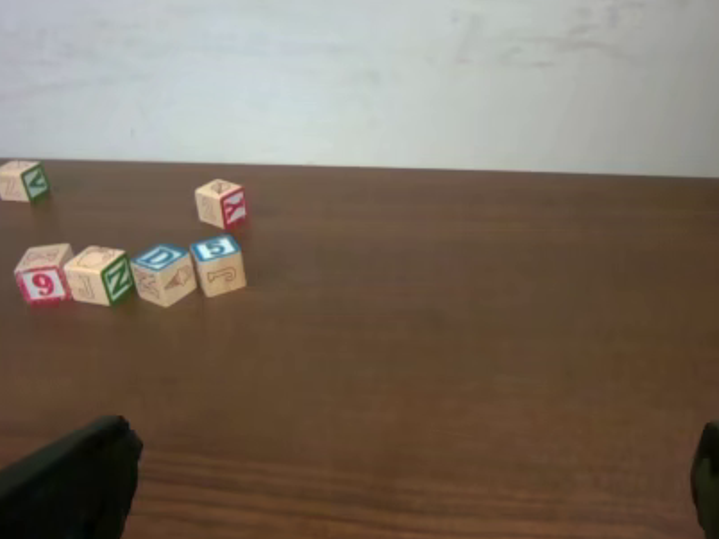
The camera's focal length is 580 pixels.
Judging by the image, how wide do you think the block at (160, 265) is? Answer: roughly 0.040 meters
